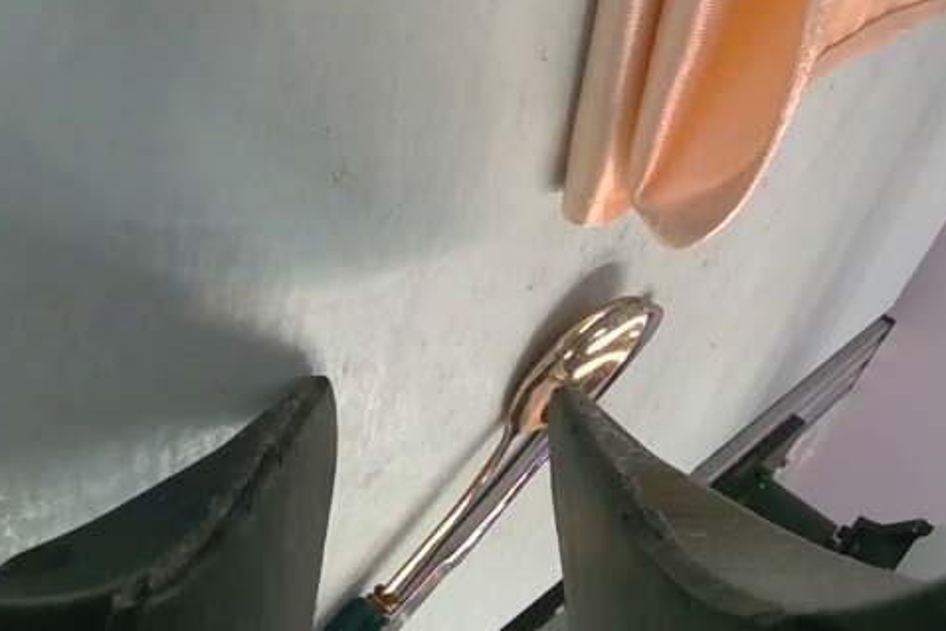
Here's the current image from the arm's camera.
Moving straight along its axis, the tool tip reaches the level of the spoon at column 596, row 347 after 5.2 cm.
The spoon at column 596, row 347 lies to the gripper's right.
